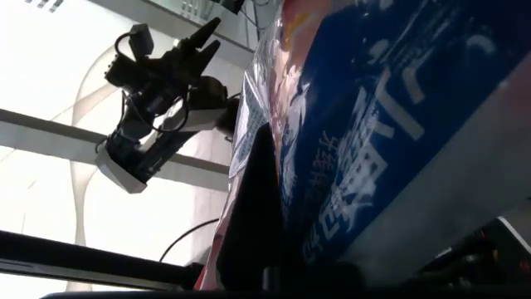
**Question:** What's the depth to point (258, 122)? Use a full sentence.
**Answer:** Point (258, 122) lies at roughly 11.3 cm from the camera.

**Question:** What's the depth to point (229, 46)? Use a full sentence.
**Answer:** Point (229, 46) lies at roughly 298.7 cm from the camera.

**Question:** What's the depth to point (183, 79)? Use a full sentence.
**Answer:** Point (183, 79) lies at roughly 55.6 cm from the camera.

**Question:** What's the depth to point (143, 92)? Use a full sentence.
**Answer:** Point (143, 92) lies at roughly 56.9 cm from the camera.

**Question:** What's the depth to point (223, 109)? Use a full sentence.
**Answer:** Point (223, 109) lies at roughly 55.9 cm from the camera.

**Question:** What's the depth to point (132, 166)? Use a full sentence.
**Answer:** Point (132, 166) lies at roughly 69.9 cm from the camera.

